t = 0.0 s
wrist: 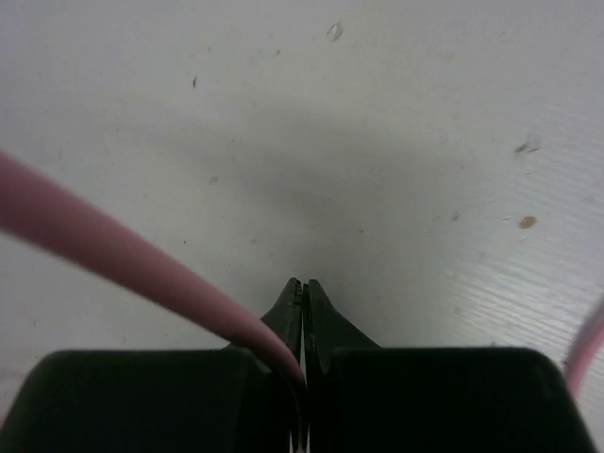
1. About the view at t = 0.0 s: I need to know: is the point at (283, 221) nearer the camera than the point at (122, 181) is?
Yes
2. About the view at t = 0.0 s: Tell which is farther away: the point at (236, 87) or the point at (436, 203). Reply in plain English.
I think the point at (236, 87).
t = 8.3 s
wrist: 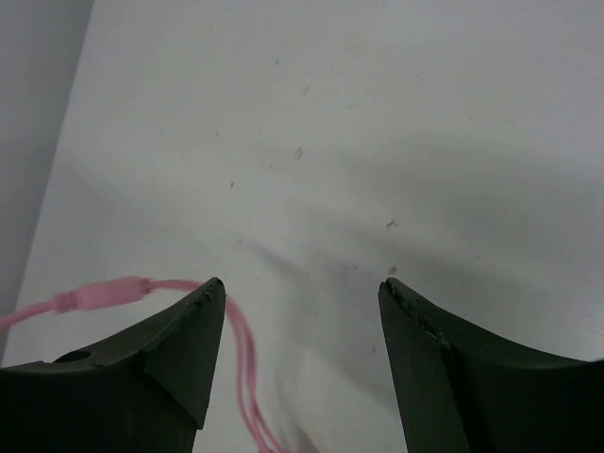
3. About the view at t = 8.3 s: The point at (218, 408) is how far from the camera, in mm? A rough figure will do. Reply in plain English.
The camera is 283 millimetres from the point at (218, 408).
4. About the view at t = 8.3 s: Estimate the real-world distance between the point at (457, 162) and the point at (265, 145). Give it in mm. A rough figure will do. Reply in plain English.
I'd say 145 millimetres.
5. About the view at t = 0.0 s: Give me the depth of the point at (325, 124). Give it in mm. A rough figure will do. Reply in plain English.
Somewhere near 156 millimetres.
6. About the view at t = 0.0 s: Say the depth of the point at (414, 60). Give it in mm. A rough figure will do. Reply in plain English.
Depth: 147 millimetres.
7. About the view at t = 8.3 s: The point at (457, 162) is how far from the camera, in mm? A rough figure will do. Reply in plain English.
About 196 millimetres from the camera.
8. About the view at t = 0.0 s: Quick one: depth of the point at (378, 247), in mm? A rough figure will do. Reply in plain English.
147 millimetres.
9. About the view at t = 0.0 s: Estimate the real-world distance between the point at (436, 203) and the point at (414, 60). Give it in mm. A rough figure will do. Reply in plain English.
About 58 millimetres.
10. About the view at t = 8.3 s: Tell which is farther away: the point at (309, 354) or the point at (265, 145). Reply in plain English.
My answer is the point at (265, 145).
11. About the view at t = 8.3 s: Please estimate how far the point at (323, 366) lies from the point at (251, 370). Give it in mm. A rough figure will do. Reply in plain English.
Best guess: 63 millimetres.
